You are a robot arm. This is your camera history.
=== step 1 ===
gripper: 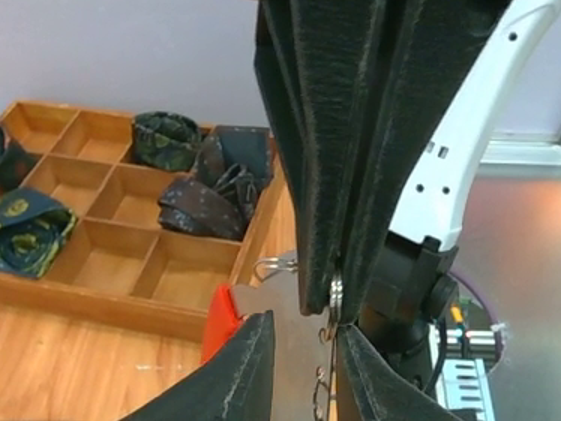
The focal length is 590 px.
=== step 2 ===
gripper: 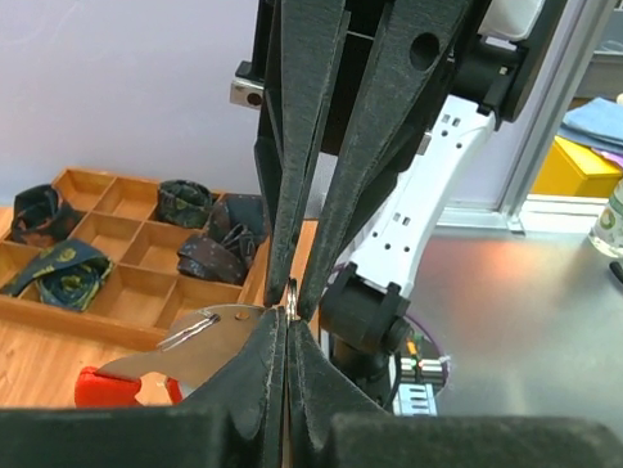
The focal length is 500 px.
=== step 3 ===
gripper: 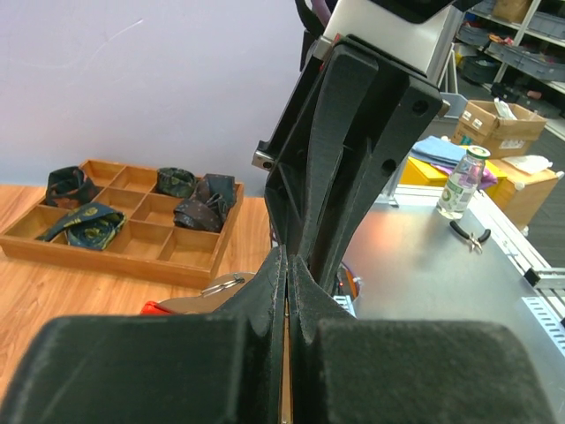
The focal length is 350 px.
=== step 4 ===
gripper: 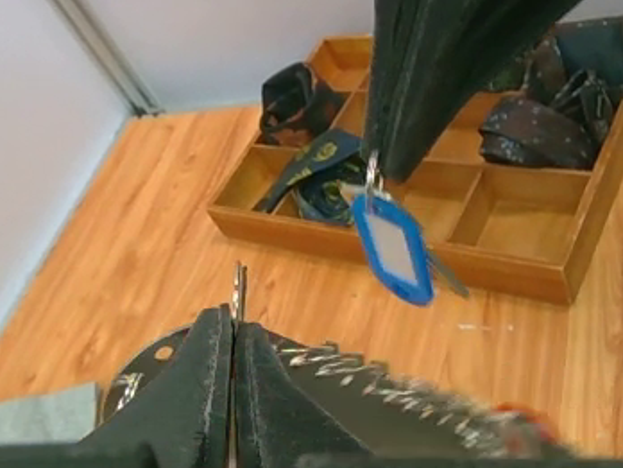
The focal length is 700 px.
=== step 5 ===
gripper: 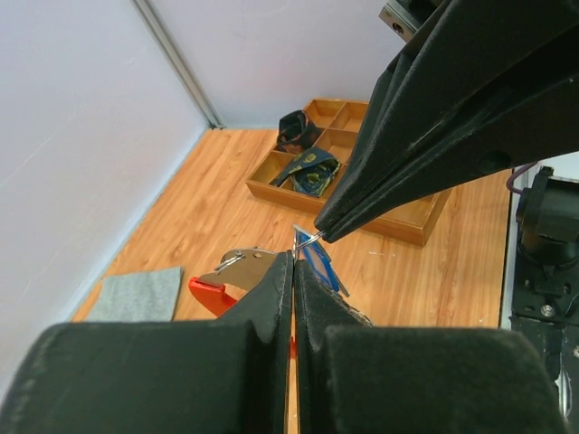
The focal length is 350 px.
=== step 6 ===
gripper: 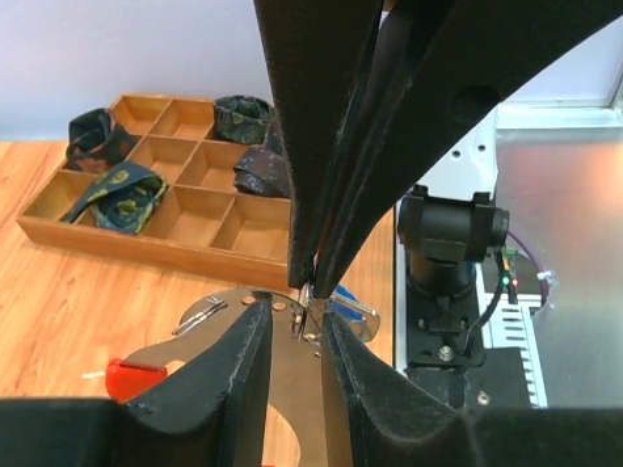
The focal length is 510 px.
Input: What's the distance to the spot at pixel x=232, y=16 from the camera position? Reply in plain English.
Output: 670 millimeters or so.
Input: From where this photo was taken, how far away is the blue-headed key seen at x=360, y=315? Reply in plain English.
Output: That's 160 millimeters.
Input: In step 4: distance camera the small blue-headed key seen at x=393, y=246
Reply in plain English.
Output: The depth is 190 millimeters.
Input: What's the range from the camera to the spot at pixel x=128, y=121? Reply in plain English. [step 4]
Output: I'd estimate 967 millimeters.
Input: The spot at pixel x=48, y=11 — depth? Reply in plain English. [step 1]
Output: That's 674 millimeters.
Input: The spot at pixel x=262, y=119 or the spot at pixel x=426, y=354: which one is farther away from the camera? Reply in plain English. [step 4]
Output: The spot at pixel x=262, y=119 is deeper.
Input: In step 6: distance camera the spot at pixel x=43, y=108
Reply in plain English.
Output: 806 millimeters or so.
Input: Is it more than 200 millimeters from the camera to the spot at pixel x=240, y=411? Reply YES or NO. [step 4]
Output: NO
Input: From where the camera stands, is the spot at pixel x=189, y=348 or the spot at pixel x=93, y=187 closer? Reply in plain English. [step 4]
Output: The spot at pixel x=189, y=348, I think.
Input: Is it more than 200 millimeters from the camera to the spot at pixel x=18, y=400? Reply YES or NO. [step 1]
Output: YES
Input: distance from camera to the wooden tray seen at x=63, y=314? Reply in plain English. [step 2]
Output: The depth is 566 millimeters.
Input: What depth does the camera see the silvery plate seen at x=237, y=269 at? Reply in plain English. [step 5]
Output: About 160 millimeters from the camera.
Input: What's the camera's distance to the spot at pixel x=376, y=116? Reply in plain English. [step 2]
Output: I'd estimate 138 millimeters.
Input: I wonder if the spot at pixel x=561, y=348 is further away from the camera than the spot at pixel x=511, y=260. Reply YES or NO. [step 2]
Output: NO
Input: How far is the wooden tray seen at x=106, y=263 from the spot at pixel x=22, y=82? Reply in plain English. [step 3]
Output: Roughly 406 millimeters.
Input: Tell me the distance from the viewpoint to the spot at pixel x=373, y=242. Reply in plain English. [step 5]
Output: The depth is 558 millimeters.
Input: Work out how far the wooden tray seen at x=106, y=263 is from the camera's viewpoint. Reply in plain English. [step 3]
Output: That's 552 millimeters.
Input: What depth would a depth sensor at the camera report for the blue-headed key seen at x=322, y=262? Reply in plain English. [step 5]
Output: It's roughly 160 millimeters from the lens.
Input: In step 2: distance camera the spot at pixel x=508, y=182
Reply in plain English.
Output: I'd estimate 791 millimeters.
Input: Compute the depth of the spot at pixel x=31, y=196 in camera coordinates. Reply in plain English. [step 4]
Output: It's about 845 millimeters away.
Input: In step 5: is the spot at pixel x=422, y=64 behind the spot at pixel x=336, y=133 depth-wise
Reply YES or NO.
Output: NO
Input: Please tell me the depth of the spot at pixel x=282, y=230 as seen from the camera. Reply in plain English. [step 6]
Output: 600 millimeters, roughly.
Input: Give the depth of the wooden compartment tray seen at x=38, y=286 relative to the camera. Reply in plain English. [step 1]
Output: Estimated at 537 millimeters.
